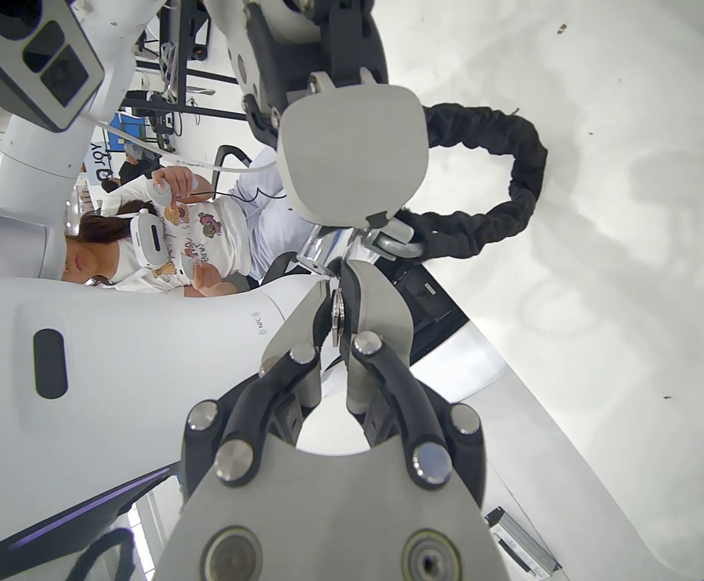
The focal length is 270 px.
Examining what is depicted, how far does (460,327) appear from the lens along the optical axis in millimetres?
664

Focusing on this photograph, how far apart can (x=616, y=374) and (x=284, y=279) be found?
46.4 cm

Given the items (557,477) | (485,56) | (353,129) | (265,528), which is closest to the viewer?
(265,528)

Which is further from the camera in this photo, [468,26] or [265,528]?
[468,26]

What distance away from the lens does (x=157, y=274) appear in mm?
751

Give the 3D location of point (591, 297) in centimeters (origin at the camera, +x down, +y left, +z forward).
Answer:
(1.9, -26.2, 25.4)

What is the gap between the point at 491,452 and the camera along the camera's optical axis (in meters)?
1.02

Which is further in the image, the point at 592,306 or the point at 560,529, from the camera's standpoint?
the point at 560,529

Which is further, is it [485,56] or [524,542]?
[524,542]

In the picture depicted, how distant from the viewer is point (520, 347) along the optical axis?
0.32m

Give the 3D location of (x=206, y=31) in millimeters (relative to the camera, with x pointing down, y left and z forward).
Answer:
(-2187, 1161, 2162)

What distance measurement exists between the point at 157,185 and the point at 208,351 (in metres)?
0.71

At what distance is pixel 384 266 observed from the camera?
81.8 centimetres

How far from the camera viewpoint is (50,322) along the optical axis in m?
0.25

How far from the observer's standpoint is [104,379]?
248 millimetres

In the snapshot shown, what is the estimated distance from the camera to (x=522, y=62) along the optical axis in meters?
0.25

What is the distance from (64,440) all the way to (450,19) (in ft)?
1.96

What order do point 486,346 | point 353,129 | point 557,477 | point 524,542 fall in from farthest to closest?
point 524,542, point 557,477, point 486,346, point 353,129

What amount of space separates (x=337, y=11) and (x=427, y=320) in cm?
80.9

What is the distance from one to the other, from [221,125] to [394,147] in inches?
119.69

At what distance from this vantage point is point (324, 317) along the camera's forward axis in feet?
0.35

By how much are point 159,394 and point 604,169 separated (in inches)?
19.62

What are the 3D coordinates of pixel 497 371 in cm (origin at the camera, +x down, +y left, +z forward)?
(23.1, -39.7, 64.1)
